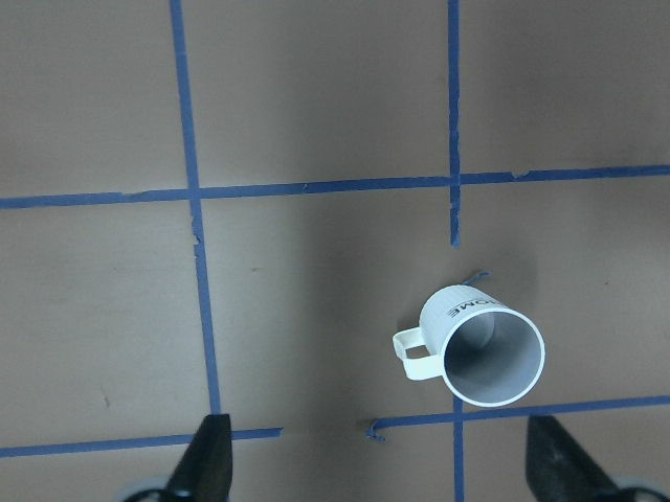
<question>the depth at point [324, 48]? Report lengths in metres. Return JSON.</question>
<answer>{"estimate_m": 0.427}</answer>
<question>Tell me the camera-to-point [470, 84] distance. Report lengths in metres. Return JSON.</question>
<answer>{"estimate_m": 0.440}</answer>
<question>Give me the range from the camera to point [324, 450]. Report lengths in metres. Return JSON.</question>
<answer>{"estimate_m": 0.487}</answer>
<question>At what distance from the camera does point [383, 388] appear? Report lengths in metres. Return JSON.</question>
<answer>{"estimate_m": 0.481}</answer>
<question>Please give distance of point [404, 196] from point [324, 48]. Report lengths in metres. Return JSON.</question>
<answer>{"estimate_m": 0.149}</answer>
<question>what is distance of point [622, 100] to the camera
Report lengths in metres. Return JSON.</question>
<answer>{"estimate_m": 0.451}</answer>
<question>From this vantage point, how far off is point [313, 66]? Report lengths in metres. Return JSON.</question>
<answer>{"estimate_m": 0.429}</answer>
